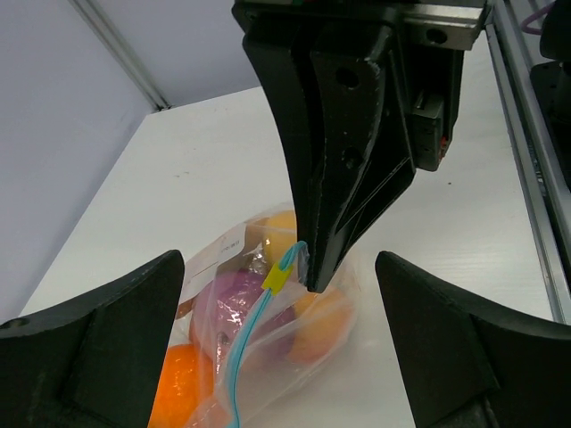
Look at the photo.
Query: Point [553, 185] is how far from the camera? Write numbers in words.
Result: three hundred forty-nine millimetres
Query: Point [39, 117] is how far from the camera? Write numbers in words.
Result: six hundred four millimetres
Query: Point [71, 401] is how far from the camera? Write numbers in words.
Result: seventy-two millimetres
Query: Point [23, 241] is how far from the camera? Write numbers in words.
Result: five hundred sixty-five millimetres
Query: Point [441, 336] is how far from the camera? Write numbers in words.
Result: ninety-two millimetres
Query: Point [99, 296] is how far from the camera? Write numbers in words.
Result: ninety-four millimetres
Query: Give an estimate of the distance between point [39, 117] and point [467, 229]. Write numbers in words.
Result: six hundred ninety-four millimetres
